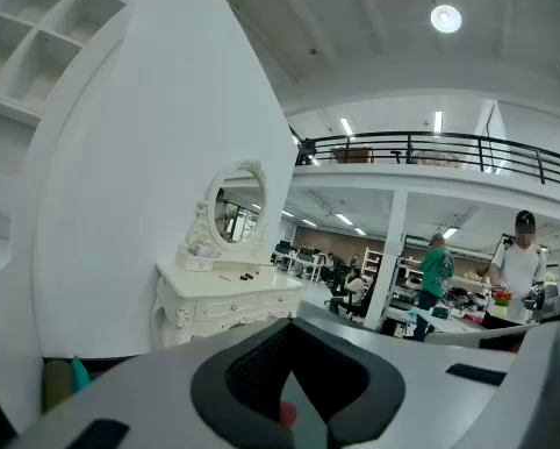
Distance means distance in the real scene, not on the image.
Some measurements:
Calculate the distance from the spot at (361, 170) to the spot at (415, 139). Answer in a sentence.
The Euclidean distance from the spot at (361, 170) to the spot at (415, 139) measures 4.4 ft.
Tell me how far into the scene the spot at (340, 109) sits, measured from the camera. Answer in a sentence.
The spot at (340, 109) is at a depth of 14.7 ft.
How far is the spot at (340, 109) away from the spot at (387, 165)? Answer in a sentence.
The Euclidean distance from the spot at (340, 109) to the spot at (387, 165) measures 9.6 ft.
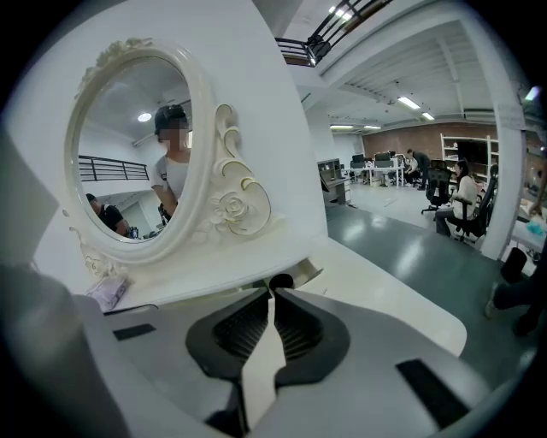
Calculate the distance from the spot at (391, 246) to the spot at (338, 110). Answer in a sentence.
The Euclidean distance from the spot at (391, 246) to the spot at (338, 110) measures 12.8 ft.
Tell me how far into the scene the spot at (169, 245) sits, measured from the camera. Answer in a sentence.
The spot at (169, 245) is at a depth of 0.8 ft.
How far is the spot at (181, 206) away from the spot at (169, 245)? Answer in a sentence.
The Euclidean distance from the spot at (181, 206) to the spot at (169, 245) measures 0.3 ft.
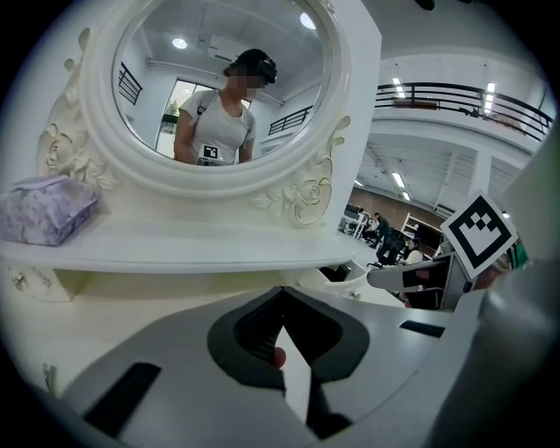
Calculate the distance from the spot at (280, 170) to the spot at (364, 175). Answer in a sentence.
The Euclidean distance from the spot at (280, 170) to the spot at (364, 175) measures 15.7 ft.
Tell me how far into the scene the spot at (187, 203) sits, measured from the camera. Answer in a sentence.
The spot at (187, 203) is at a depth of 0.6 ft.
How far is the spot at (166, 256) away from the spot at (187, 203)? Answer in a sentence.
The Euclidean distance from the spot at (166, 256) to the spot at (187, 203) measures 0.3 ft.
